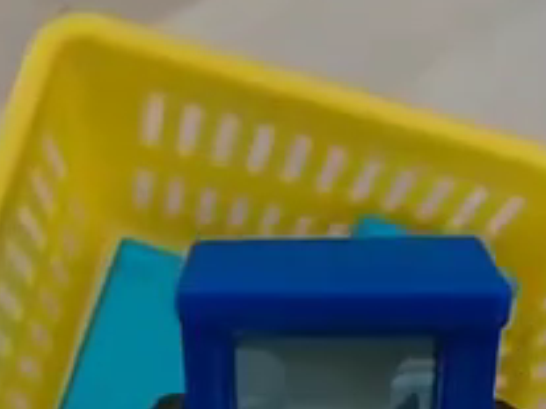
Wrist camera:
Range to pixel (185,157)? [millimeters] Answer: 167 mm or so.
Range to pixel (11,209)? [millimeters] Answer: 137 mm or so.
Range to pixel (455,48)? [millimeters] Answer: 225 mm or so.
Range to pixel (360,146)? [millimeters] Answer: 154 mm or so.
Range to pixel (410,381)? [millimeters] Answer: 91 mm or so.
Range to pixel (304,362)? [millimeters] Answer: 91 mm or so.
